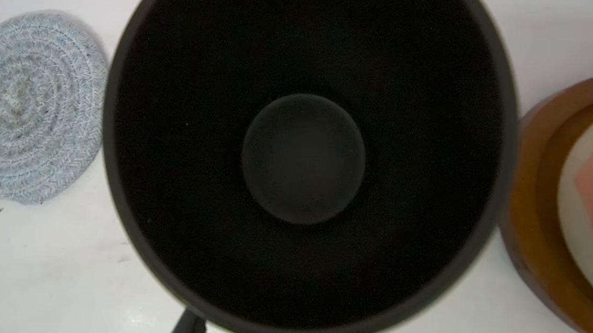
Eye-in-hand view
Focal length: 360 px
- the dark brown wooden coaster at column 530, row 216 distance (gripper tips) (mm): 130
- left/right shift for the black mug at column 303, row 127 (mm; positive means right): 21
- approach-axis distance from the jaw tips to the black mug at column 303, row 127 (mm): 84
